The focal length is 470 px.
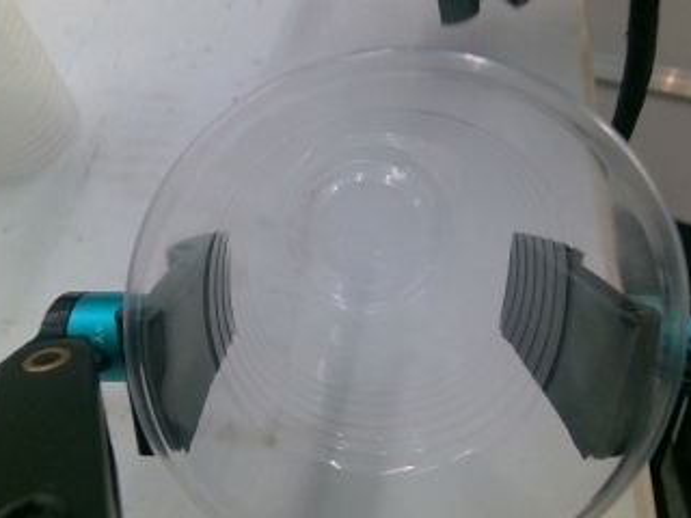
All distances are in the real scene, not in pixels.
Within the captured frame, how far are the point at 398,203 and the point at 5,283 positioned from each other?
0.19 m

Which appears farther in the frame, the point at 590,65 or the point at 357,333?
the point at 590,65

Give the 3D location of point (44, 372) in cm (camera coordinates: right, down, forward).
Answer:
(-4.4, 1.7, 6.6)

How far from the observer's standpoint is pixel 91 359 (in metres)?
0.07

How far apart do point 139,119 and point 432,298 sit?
205mm

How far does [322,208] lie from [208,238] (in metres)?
0.03

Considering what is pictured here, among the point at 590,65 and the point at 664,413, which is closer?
the point at 664,413

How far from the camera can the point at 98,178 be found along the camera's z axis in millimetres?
234

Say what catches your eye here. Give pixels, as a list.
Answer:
- clear plastic cup [402,281]

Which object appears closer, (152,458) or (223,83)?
(152,458)

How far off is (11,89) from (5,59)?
0.042 ft

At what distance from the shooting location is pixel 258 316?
13.0 centimetres

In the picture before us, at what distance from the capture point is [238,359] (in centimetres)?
13.0

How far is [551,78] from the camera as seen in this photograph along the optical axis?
289mm

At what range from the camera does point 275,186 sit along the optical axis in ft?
0.45

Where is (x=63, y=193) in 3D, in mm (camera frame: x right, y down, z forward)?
(-142, -33, 229)

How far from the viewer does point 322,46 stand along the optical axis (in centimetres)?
29.0

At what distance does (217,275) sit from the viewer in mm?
124
